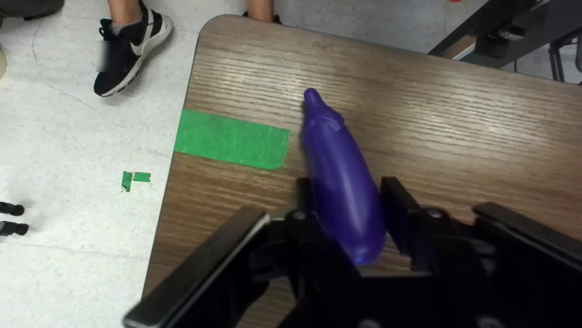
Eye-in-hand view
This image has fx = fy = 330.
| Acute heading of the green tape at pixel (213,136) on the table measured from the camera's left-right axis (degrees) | 11 |
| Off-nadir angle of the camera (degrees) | 2 |
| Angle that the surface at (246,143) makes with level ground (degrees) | 1 |
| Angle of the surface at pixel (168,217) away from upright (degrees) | 90 |
